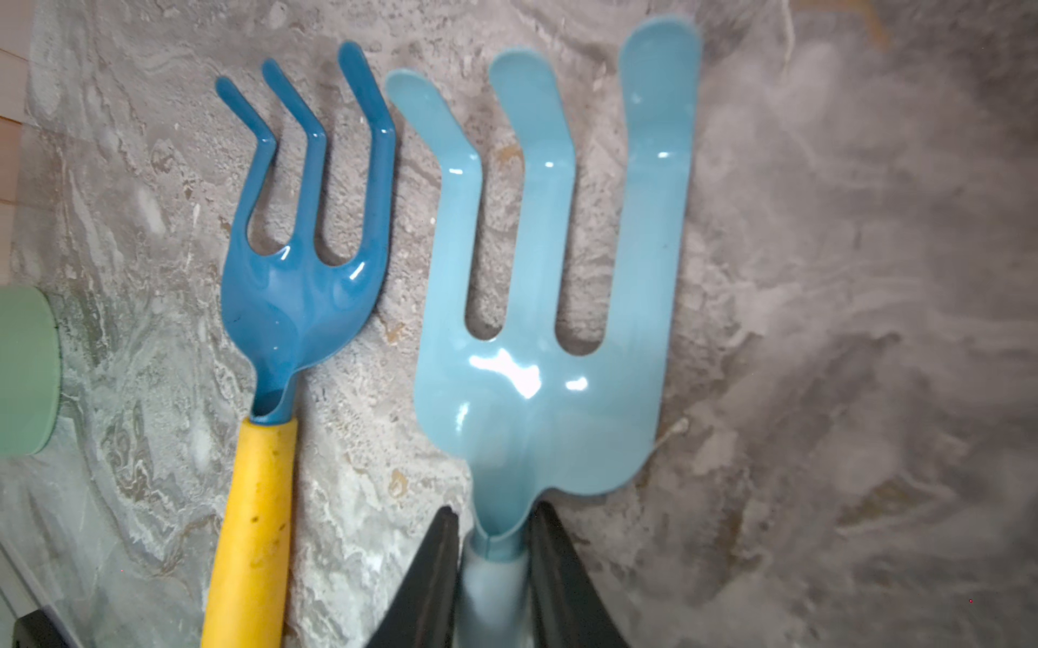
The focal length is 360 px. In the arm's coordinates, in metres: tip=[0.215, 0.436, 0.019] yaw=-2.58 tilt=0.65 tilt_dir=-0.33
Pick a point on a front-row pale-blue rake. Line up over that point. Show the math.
Front-row pale-blue rake: pixel (539, 365)
Spot straight below the gripper: (500, 526)
Gap right in the picture ≈ 0.010 m
Gap up in the picture ≈ 0.040 m
Picture right, in the arm's axes = (cos(yaw), sin(yaw)) = (cos(-2.58), sin(-2.58)) = (-0.846, -0.533)
Picture up, in the arm's axes = (-sin(yaw), cos(yaw)) = (0.533, -0.846)
Move = gap right * picture right + gap up * picture up = 0.010 * (-0.846, -0.533) + 0.040 * (0.533, -0.846) = (0.013, -0.039) m
New position = tip + move = (0.215, 0.436) + (0.013, -0.039) = (0.228, 0.397) m
Length of the move = sqrt(0.013^2 + (-0.039)^2) = 0.041 m
Lined up to begin with (within 0.02 m)? 0.041 >= 0.02, so no
